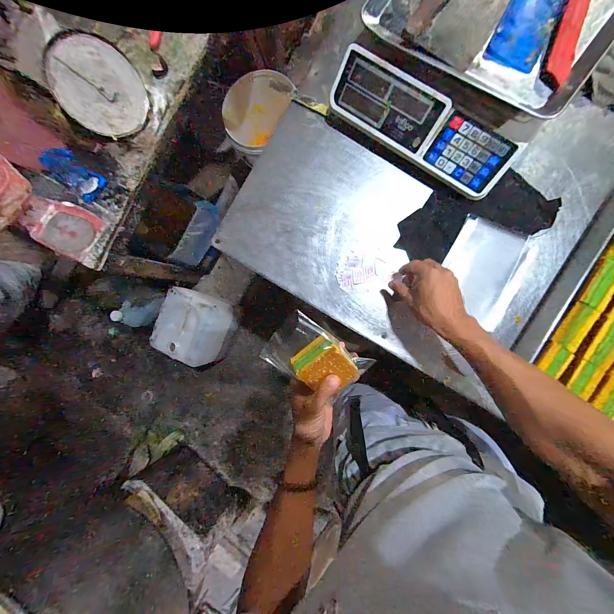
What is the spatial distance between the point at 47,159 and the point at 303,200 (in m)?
0.699

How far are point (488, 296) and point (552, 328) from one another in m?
0.100

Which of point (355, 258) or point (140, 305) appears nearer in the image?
point (355, 258)

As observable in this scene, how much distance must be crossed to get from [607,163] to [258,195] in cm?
61.1

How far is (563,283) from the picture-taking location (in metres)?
0.452

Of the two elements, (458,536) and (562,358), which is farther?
(562,358)

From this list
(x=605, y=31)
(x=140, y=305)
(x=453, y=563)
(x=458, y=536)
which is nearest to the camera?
(x=453, y=563)

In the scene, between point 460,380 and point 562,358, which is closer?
point 562,358

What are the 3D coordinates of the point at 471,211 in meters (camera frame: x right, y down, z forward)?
(0.288, -0.167, 0.478)

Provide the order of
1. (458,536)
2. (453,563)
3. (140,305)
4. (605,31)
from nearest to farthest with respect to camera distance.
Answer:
(453,563)
(458,536)
(605,31)
(140,305)

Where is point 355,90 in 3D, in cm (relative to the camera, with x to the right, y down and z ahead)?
(8.4, -37.7, 47.5)

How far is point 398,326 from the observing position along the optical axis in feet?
1.691

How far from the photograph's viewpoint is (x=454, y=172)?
1.531 feet

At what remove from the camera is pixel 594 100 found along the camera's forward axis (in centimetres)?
47.1

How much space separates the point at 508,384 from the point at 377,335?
0.739ft

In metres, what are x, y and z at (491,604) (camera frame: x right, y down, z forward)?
(0.122, 0.197, 0.181)

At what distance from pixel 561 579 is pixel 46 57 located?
1092 mm

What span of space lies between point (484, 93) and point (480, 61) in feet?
0.145

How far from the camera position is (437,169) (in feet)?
1.553

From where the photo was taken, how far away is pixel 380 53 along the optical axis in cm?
44.2

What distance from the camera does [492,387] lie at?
345mm

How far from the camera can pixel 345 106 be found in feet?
1.618

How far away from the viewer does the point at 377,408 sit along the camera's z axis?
2.044ft
